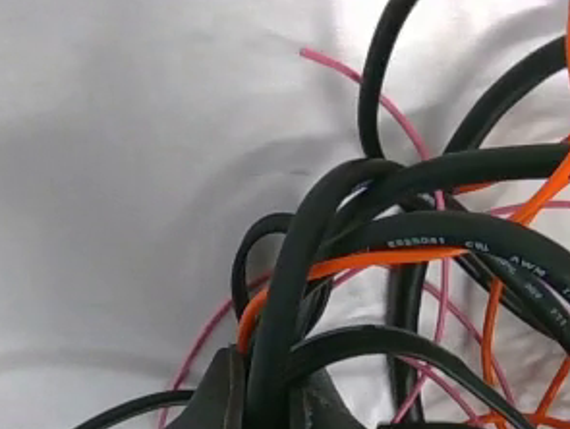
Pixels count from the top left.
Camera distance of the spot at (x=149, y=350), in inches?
Approx. 5.7 inches
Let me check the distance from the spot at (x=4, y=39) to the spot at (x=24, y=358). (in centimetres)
Approx. 5.9 centimetres
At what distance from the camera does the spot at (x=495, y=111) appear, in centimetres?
Approx. 13.2 centimetres
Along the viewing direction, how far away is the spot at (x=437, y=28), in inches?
Approx. 5.2 inches
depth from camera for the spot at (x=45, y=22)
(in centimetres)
Approx. 12.6 centimetres
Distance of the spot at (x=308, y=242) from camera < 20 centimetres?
Yep
